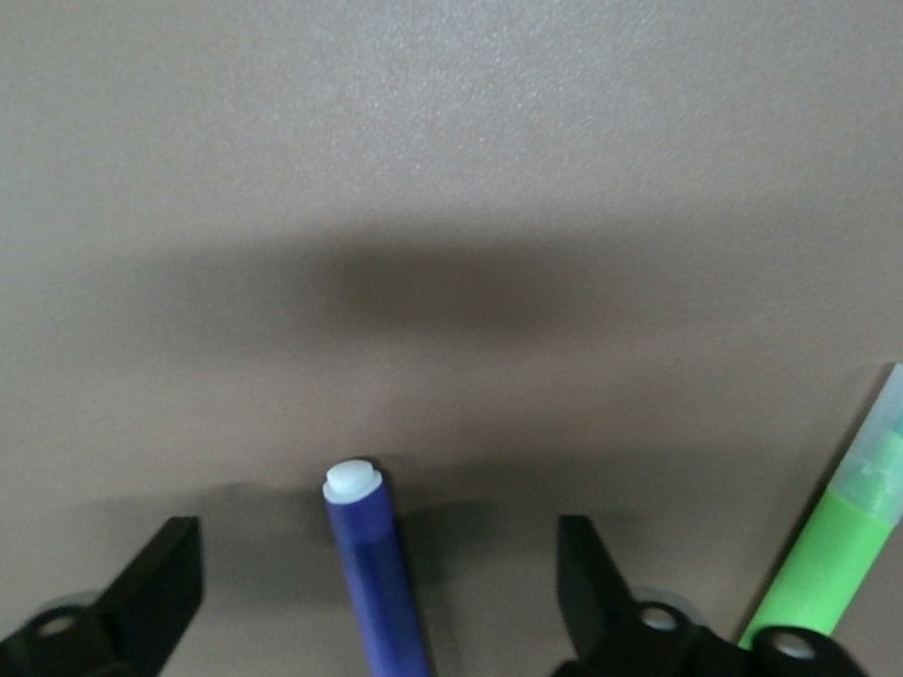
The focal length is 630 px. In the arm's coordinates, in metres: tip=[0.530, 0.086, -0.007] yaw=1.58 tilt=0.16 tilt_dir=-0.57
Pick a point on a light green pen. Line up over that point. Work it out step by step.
Light green pen: pixel (882, 470)
Going straight down, the gripper lands at: (379, 532)
Offset right in the picture: about 0.120 m
Offset up in the picture: about 0.022 m
Picture right, in the arm's axes = (cos(yaw), sin(yaw)) = (cos(1.58), sin(1.58)) = (-0.009, 1.000)
Picture up, in the arm's axes = (-sin(yaw), cos(yaw)) = (-1.000, -0.009)
Move = offset right * picture right + offset up * picture up = 0.120 * (-0.009, 1.000) + 0.022 * (-1.000, -0.009) = (-0.023, 0.120) m
New position = tip + move = (0.530, 0.086) + (-0.023, 0.120) = (0.507, 0.206) m
Length of the move = sqrt((-0.023)^2 + 0.120^2) = 0.122 m
Lined up already (within 0.02 m)? 0.122 >= 0.02, so no
